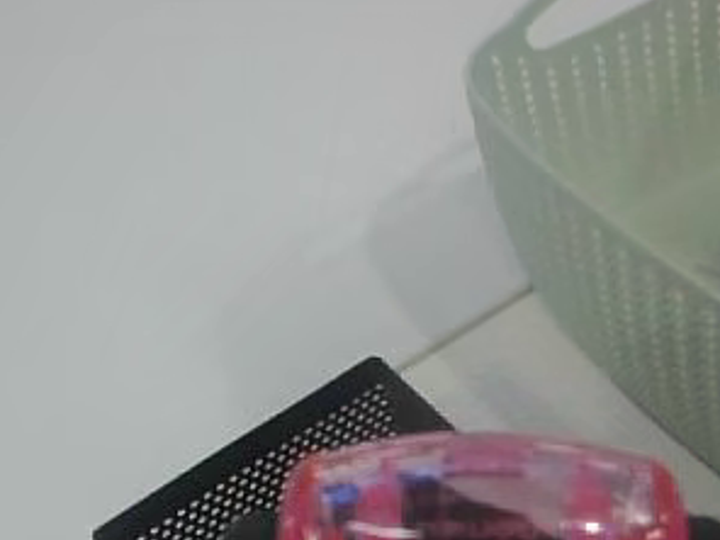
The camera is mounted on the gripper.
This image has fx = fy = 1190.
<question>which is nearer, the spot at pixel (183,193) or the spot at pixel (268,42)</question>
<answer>spot at pixel (183,193)</answer>
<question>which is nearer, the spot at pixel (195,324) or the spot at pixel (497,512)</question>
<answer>spot at pixel (497,512)</answer>
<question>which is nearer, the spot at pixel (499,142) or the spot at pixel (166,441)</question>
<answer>spot at pixel (499,142)</answer>
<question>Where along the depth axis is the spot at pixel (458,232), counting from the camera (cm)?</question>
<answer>46.5</answer>
